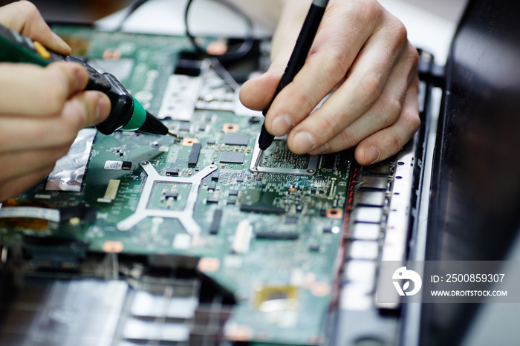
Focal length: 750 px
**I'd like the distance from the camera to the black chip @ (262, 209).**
It's 0.352 meters away.

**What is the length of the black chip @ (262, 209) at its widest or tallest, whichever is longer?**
0.021 meters end to end.

